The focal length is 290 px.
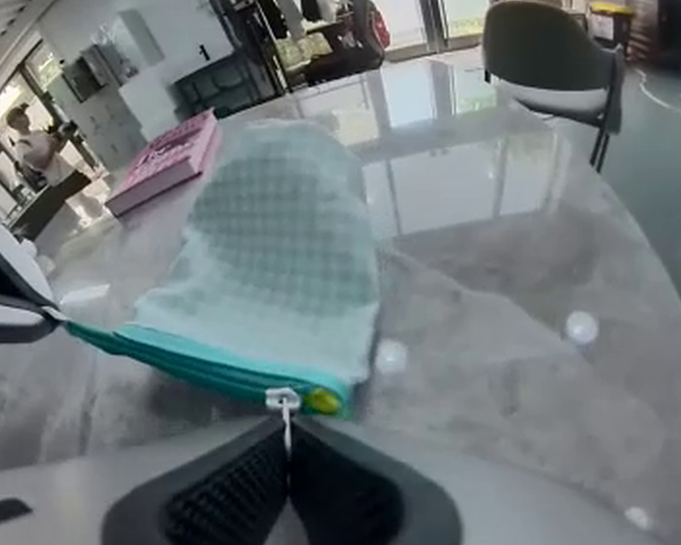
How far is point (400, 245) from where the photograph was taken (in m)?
0.185

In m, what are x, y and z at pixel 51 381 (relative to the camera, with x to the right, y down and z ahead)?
(-0.254, 0.102, 0.176)

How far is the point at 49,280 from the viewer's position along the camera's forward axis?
0.306 meters

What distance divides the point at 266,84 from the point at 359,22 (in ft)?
4.489

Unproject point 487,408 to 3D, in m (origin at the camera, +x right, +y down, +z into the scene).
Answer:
(0.064, 0.057, 0.115)

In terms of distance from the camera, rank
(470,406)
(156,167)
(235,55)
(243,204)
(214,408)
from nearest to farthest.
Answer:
(470,406) < (214,408) < (243,204) < (156,167) < (235,55)

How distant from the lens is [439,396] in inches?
4.84

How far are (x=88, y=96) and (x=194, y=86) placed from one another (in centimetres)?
120.1

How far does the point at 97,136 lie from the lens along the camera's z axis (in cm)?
245.5

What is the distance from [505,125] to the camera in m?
0.250

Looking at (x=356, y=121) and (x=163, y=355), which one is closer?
(x=163, y=355)

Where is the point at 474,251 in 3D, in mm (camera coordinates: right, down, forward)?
(79, -12, 168)

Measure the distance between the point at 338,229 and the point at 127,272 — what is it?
0.774ft

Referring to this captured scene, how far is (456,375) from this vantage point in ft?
0.417

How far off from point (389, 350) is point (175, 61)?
3.611 m

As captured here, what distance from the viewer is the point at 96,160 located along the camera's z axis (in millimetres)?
2635

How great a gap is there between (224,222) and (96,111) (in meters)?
3.719

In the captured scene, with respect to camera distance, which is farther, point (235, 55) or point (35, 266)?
point (235, 55)

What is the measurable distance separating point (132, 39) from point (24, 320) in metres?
3.434

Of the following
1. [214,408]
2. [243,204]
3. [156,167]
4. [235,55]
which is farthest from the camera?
[235,55]

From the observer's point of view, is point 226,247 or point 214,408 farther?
point 226,247

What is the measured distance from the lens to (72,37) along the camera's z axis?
6.001ft

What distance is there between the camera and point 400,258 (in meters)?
0.178
